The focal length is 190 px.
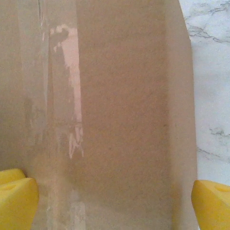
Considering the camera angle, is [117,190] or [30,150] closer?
[117,190]

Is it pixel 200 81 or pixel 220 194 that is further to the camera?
pixel 200 81

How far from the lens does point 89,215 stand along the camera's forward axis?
0.092m

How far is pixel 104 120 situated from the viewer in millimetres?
89

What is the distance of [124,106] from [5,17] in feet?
0.327

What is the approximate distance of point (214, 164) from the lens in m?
0.214

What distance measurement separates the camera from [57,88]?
0.318 ft

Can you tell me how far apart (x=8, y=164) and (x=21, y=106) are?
0.038m

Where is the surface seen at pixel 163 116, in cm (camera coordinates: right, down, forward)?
(2.0, 0.1, 7.9)

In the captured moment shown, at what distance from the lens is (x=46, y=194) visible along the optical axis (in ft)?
0.339

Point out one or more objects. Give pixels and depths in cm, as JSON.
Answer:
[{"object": "express box", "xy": [90, 115], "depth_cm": 9.2}]

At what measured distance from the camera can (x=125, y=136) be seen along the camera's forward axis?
0.279 feet

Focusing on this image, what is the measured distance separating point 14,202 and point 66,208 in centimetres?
3.1

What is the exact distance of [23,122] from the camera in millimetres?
112

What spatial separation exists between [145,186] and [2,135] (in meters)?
0.094

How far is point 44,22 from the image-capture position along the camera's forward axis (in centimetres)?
10.2

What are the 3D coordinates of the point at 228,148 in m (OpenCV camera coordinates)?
(0.127, 0.038, 0.209)

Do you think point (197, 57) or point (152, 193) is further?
point (197, 57)
